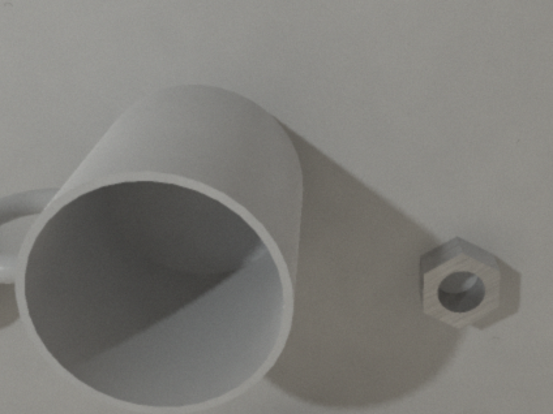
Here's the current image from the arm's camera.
In camera coordinates, the nut at pixel [463, 301] has a depth of 35.4 centimeters.
Given point [348, 410] and point [236, 4], the farther one from the lens is point [348, 410].
Seen from the camera, point [300, 169] lies at a depth of 34.0 centimeters.
Between point [270, 386] and point [321, 65], the greater distance from the camera belongs to point [270, 386].
The camera is separated from the mug at pixel [158, 254] by 35.8 centimeters.
Of point [415, 5] and point [184, 165], the lower depth value goes to point [184, 165].
The actual distance between the nut at pixel [463, 301] and the mug at pixel [158, 254] is close to 13.5 centimeters.
The direct distance between point [321, 65] and point [348, 410] works out to 16.9 centimeters.
